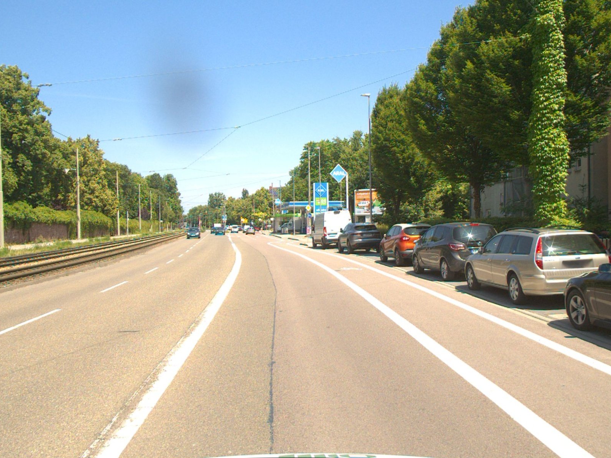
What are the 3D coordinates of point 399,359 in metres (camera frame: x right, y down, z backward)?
(1.11, 1.47, -7.30)

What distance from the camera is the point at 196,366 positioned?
264 inches

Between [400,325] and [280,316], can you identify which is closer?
[400,325]

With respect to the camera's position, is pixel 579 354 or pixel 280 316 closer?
pixel 579 354

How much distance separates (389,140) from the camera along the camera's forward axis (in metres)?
36.8

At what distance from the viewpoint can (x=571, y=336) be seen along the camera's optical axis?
30.8ft

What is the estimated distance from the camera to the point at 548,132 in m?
19.9

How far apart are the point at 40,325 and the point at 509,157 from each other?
16966 mm

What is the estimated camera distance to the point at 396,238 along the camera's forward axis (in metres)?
24.2

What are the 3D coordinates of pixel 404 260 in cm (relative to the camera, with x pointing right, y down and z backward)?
(387, 116, -2403)

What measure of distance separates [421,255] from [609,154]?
11.9m

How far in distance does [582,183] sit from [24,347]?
2738cm

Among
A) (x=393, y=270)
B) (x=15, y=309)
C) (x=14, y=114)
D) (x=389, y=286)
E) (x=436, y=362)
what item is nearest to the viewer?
(x=436, y=362)

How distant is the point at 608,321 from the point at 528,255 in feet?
11.1

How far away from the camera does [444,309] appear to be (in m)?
12.0

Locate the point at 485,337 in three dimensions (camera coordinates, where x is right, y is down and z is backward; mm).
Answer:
(2643, 1520, -9111)

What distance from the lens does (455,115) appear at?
23.5 m

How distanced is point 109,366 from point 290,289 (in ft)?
27.8

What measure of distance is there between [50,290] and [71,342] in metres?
8.05

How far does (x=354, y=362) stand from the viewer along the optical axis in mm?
7068

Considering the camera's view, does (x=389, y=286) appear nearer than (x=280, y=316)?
No

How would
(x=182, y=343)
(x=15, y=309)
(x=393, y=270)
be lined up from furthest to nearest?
(x=393, y=270)
(x=15, y=309)
(x=182, y=343)

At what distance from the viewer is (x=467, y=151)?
28.0 meters
